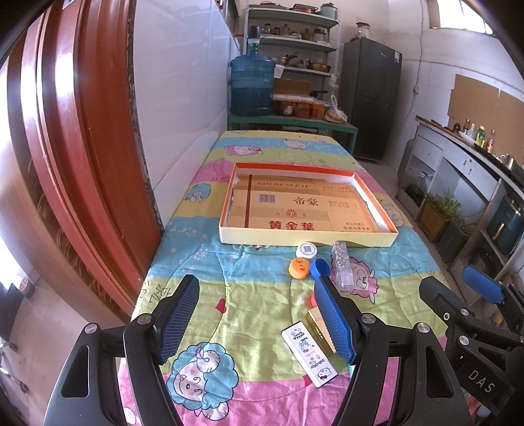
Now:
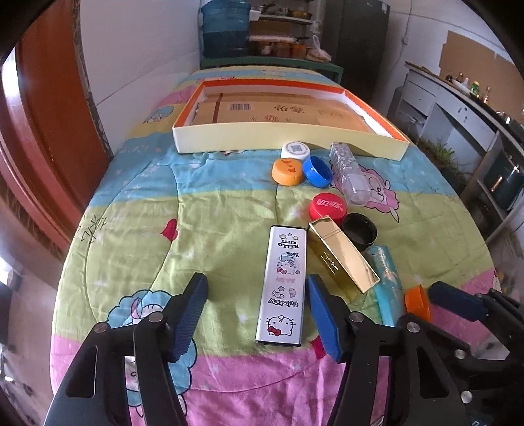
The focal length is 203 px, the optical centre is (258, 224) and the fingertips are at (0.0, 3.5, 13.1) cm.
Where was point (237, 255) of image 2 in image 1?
[265, 327]
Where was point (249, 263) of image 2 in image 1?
[272, 332]
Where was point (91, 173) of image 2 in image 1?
[148, 245]
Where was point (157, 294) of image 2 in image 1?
[213, 345]
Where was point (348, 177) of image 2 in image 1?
[340, 274]
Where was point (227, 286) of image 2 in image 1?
[258, 344]
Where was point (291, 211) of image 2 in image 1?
[299, 299]
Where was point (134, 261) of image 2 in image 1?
[197, 324]
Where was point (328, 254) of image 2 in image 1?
[317, 329]
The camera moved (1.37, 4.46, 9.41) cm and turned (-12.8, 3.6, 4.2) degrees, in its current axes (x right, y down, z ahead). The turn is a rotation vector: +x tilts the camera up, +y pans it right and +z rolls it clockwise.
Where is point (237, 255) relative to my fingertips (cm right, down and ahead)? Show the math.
In image 1: (265, 327)
Lens distortion: small
With the camera's turn undone = (265, 327) rotated by (12.8, -3.6, -4.2) degrees = (257, 275)
Shift in x = 257 - 237 = 20 px
Pixels from centre = 257 - 258 = -1 px
Depth = (focal length * move right - pixels from centre * move ahead) / shift = (203 * 1.37 - (-1) * 9.41) / 20 = (278.11 - (-9.41)) / 20 = 287.52 / 20 = 14.4 cm
Right of the camera = (x - centre x) * depth / focal length = (237 - 258) * 14.4 / 203 = -1.5 cm
Down from the camera = (y - centre y) * depth / focal length = (255 - 224) * 14.4 / 203 = 2.2 cm
Offset = (right, down, depth) - fingertips = (-1.5, 2.2, 14.4) - (0.0, 3.5, 13.1) = (-1.5, -1.3, 1.3) cm
Between the fingers? no
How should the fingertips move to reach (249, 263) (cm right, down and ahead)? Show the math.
In image 1: (272, 332)
Lens distortion: too large to triangulate
Depth by eye ~ 13.1 cm
Right of the camera = (x - centre x) * depth / focal length = (249 - 258) * 13.1 / 203 = -0.6 cm
Down from the camera = (y - centre y) * depth / focal length = (263 - 224) * 13.1 / 203 = 2.5 cm
Offset = (right, down, depth) - fingertips = (-0.6, 2.5, 13.1) - (0.0, 3.5, 13.1) = (-0.6, -1.0, 0.0) cm
Between the fingers? yes
